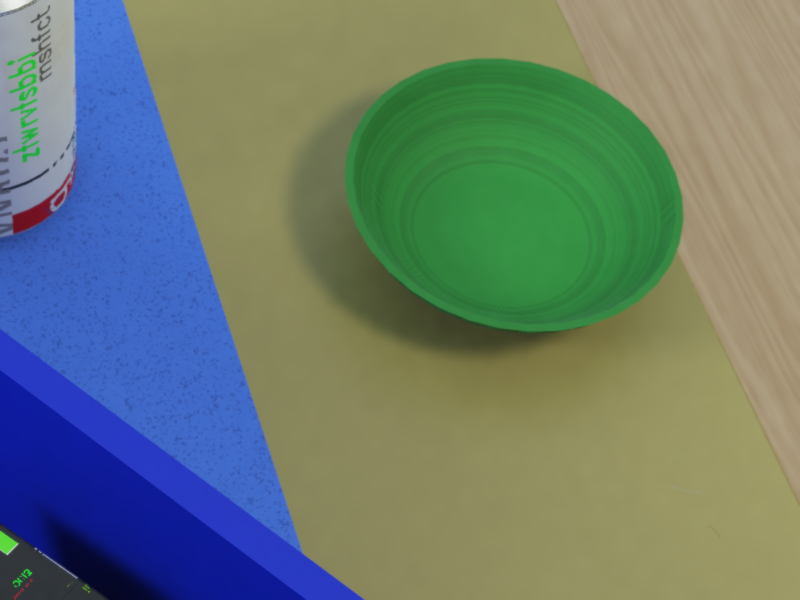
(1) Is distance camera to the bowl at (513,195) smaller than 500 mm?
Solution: no
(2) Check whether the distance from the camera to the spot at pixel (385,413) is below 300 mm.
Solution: no
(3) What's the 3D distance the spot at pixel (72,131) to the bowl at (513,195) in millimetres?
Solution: 167
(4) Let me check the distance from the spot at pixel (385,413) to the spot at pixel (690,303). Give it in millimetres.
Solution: 128
